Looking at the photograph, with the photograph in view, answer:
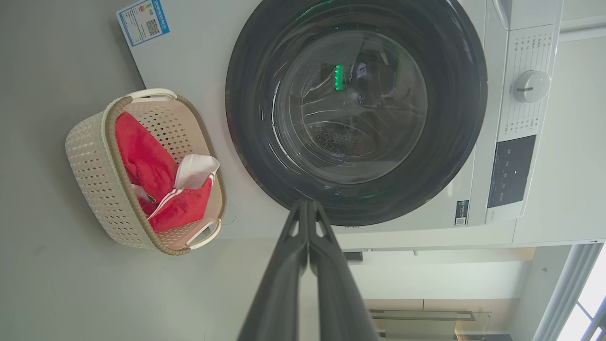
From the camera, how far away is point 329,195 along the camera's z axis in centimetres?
48.4

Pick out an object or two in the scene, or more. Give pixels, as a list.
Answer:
- control panel (513, 171)
- dial (531, 86)
- perforated metal drum (340, 137)
